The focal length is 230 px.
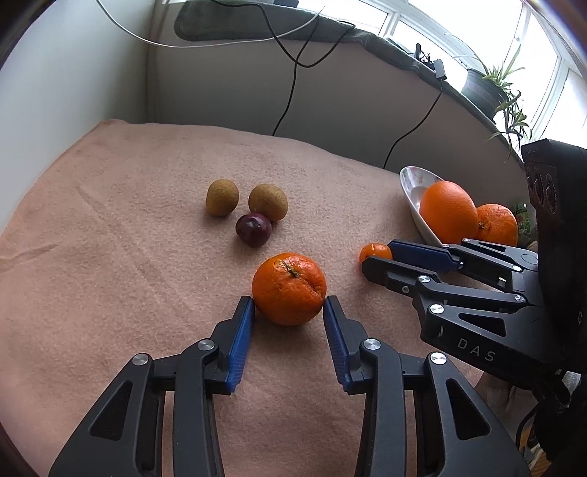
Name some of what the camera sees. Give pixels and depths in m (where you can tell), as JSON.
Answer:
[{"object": "mandarin", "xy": [290, 290], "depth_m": 0.108}, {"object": "dark plum", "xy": [253, 229], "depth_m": 0.143}, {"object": "pink cloth", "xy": [110, 257], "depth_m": 0.112}, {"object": "potted plant", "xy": [488, 84]}]

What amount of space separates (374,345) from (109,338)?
13.0 centimetres

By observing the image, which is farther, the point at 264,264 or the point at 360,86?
the point at 360,86

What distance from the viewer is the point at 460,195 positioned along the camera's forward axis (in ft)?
0.55

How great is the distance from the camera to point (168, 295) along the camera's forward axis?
112 millimetres

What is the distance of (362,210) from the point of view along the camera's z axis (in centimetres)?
20.8

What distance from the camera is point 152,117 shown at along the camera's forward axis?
0.33m

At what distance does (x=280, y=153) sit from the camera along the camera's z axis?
0.23 metres

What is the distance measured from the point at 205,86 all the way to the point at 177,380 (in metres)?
0.41

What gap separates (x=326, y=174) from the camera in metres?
0.23

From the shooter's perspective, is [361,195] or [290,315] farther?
[361,195]

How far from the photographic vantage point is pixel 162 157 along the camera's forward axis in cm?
18.1

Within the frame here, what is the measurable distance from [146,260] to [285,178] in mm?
139

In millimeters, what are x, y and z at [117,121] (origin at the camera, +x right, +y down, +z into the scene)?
(-233, -167, 205)

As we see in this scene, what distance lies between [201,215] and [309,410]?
5.65 inches

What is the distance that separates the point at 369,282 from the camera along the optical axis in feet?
0.52

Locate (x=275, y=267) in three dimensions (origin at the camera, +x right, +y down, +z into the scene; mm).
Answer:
(-7, 12, 113)
